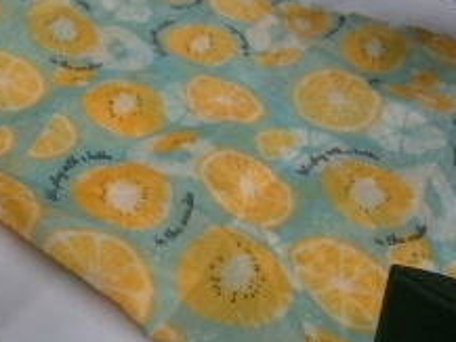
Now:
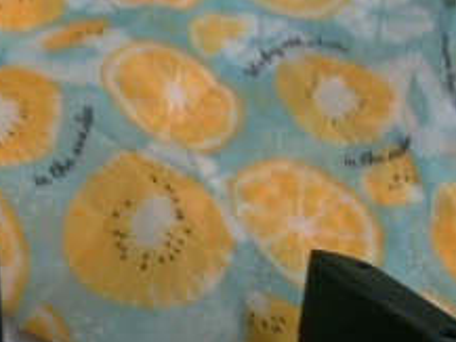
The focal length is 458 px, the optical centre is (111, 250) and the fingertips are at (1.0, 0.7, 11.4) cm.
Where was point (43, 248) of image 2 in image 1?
[164, 285]
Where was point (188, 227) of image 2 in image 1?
[263, 276]
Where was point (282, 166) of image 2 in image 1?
[327, 241]
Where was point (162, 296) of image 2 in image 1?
[247, 319]
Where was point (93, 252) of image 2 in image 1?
[197, 289]
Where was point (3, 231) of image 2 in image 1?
[139, 272]
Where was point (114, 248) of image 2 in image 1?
[212, 288]
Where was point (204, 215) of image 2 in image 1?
[273, 270]
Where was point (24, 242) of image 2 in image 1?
[152, 279]
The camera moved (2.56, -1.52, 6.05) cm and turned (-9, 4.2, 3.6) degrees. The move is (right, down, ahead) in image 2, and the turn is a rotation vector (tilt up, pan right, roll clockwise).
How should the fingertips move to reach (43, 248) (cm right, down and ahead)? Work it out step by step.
In image 1: (164, 285)
Lens distortion: small
With the camera's turn undone = (164, 285) rotated by (9, -4.2, -3.6) degrees = (130, 211)
Shift in x = 130 - 43 = 87 px
Pixels from centre = 130 - 111 = 19 px
Depth = (focal length × move right - pixels from centre × move ahead) / shift = (458 × 2.56 - 19 × 6.05) / 87 = (1172.48 - 114.95) / 87 = 1057.53 / 87 = 12.2 cm
Right of the camera = (x - centre x) × depth / focal length = (43 - 111) × 12.2 / 458 = -1.8 cm
Down from the camera = (y - centre y) × depth / focal length = (248 - 250) × 12.2 / 458 = -0.1 cm
Offset = (right, down, depth) - fingertips = (-1.8, -0.1, 12.2) - (1.0, 0.7, 11.4) = (-2.8, -0.8, 0.8) cm
Between the fingers? maybe
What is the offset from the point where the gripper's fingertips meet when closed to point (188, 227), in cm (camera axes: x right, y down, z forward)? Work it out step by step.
In image 1: (263, 276)
Lens distortion: small
With the camera's turn undone = (263, 276) rotated by (9, -4.2, -3.6) degrees = (226, 196)
Shift in x = 226 - 188 = 38 px
Pixels from centre = 226 - 111 = 115 px
Depth = (focal length × move right - pixels from centre × move ahead) / shift = (458 × 2.56 - 115 × 6.05) / 38 = (1172.48 - 695.75) / 38 = 476.73 / 38 = 12.5 cm
Right of the camera = (x - centre x) × depth / focal length = (188 - 111) × 12.5 / 458 = 2.1 cm
Down from the camera = (y - centre y) × depth / focal length = (227 - 250) × 12.5 / 458 = -0.6 cm
Offset = (right, down, depth) - fingertips = (2.1, -0.6, 12.5) - (1.0, 0.7, 11.4) = (1.1, -1.3, 1.1) cm
Between the fingers? no
